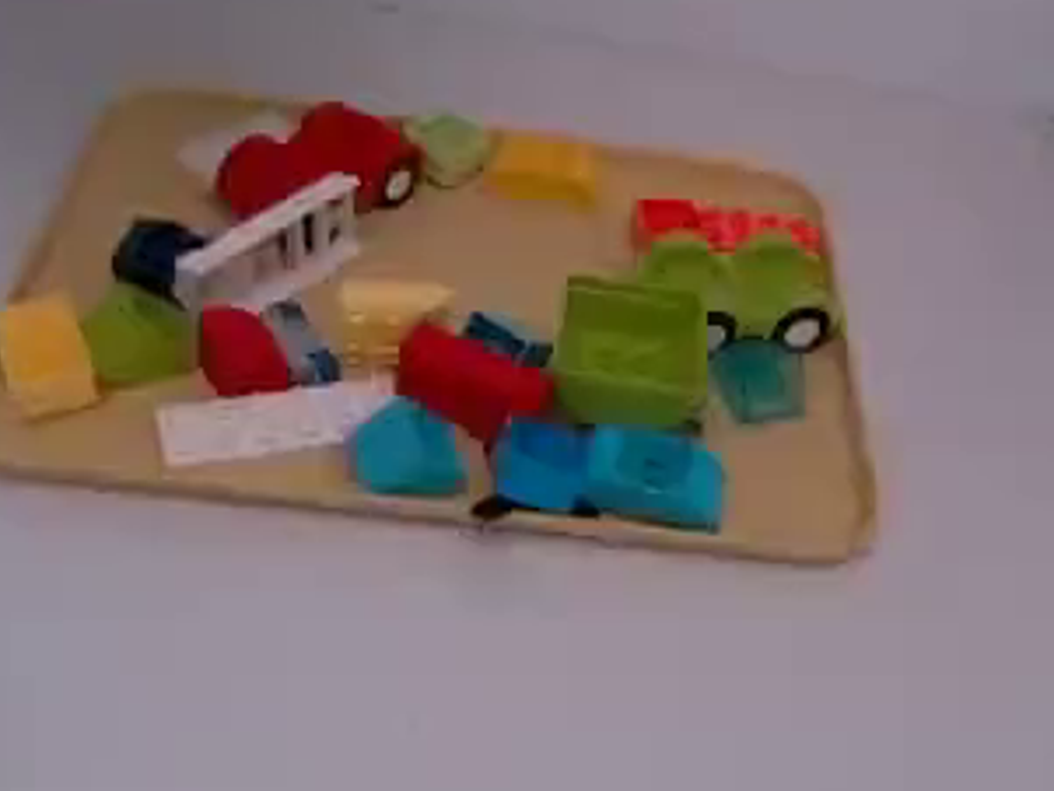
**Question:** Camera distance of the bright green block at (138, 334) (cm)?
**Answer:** 56.3

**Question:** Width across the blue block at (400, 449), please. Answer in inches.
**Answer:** 1.6

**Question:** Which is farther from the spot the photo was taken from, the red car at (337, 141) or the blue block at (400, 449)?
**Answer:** red car

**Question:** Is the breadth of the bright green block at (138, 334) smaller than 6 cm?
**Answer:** Yes

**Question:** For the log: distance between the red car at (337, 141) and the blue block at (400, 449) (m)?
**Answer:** 0.199

